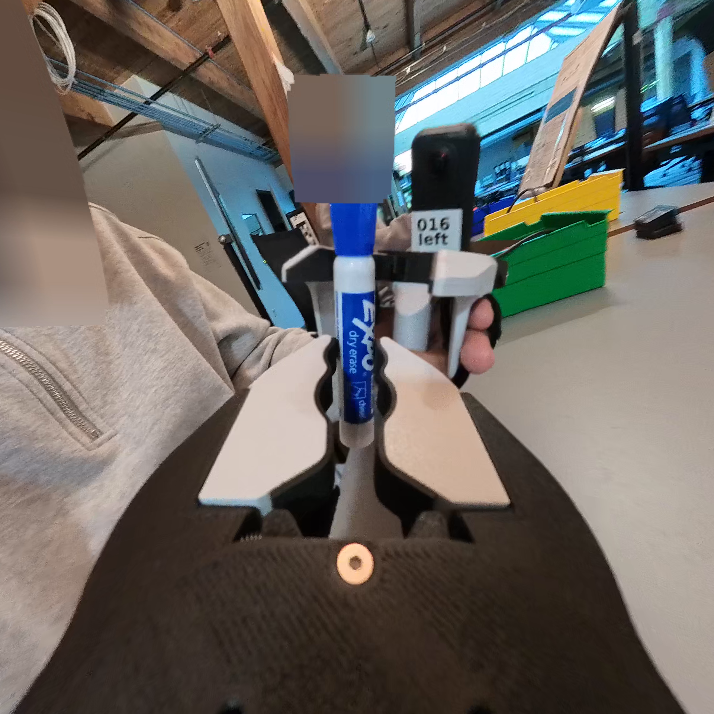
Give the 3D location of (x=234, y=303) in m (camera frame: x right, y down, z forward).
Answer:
(-0.163, -0.071, 0.398)

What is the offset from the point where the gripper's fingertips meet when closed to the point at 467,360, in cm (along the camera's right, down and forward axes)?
(6.5, 0.9, 2.9)

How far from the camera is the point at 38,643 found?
159mm

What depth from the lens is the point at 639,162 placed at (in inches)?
47.22

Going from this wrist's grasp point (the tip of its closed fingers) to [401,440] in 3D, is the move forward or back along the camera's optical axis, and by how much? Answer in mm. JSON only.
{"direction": "back", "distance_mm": 67}

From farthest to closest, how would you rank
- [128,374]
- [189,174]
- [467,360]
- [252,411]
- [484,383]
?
[189,174]
[484,383]
[128,374]
[467,360]
[252,411]

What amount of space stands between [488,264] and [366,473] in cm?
22.2

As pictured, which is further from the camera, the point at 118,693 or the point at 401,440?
the point at 401,440

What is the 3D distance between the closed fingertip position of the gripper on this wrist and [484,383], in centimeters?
24.2

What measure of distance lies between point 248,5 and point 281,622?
231.4 cm

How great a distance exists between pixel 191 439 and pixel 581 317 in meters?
0.454

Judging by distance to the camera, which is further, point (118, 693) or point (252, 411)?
point (252, 411)

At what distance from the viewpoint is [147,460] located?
23.7 cm

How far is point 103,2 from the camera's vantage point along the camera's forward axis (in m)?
2.234

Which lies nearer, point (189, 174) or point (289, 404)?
point (289, 404)

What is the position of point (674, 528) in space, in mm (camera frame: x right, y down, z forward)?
(165, 89, 156)

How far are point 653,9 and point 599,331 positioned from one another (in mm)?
7230

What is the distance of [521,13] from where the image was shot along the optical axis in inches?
170.29

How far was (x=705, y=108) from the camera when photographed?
3.741 meters

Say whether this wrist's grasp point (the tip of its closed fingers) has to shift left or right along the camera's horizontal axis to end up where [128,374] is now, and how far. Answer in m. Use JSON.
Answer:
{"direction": "left", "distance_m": 0.196}

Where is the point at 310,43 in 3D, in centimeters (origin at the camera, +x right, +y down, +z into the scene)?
(-53.1, -359.4, 343.7)

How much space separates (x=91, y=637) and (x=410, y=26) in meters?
6.194

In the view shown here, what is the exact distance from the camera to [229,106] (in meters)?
4.056

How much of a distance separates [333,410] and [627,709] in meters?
0.273

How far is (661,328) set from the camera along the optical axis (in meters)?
0.304

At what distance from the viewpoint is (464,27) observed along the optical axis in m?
4.389

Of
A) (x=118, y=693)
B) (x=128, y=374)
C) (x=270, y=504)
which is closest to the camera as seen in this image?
(x=118, y=693)
